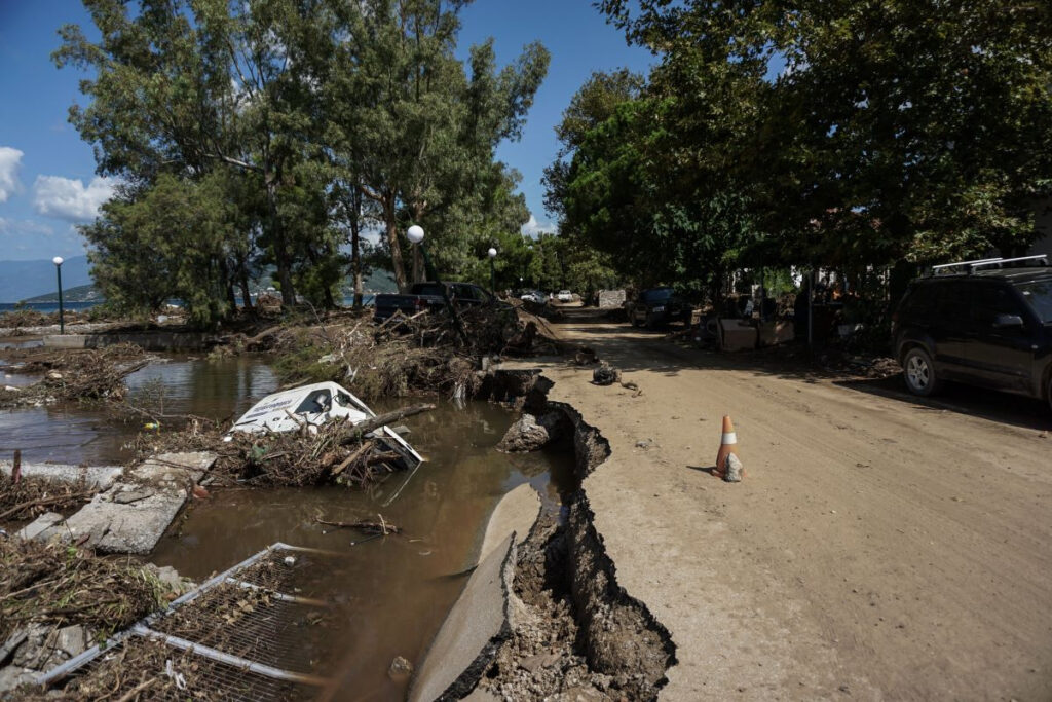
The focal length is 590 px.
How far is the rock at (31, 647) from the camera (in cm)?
384.6
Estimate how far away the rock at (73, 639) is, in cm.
396.7
